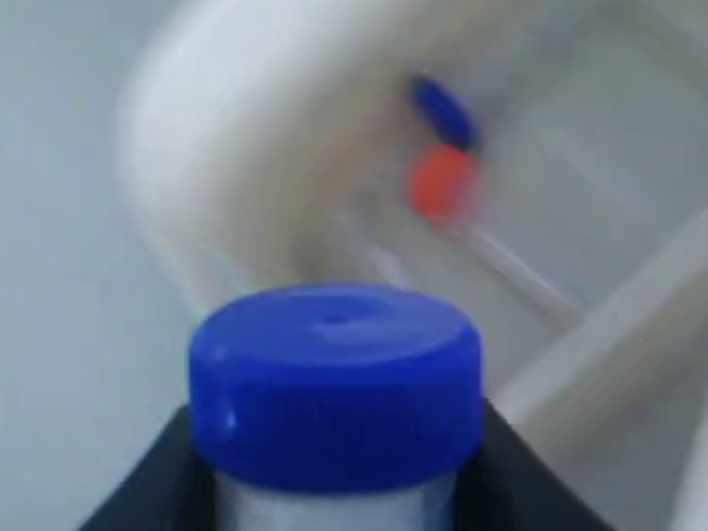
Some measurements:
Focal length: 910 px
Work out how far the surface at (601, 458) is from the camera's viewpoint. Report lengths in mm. 373 millimetres
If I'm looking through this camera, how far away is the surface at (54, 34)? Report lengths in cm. 56.9 centimetres
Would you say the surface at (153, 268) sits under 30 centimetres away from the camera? no
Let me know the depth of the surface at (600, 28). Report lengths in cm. 42.2 centimetres
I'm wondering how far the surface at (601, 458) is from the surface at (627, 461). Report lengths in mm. 10 millimetres
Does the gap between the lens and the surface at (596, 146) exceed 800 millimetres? no
